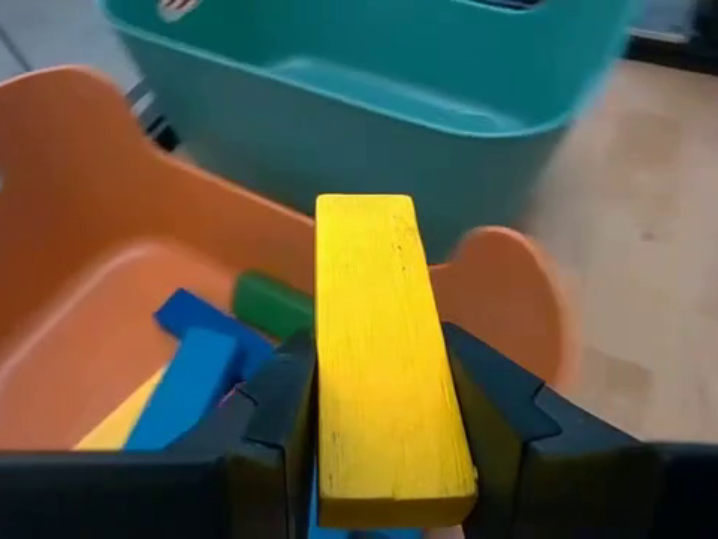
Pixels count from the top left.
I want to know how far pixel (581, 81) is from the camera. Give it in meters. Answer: Approximately 0.283m.
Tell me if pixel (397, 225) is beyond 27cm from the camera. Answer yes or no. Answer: No.
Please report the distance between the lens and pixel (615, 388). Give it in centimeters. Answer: Approximately 25.6cm.
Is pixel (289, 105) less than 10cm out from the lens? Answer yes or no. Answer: No.
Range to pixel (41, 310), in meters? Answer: Approximately 0.268m.
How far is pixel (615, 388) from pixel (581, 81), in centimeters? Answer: Approximately 16.9cm.
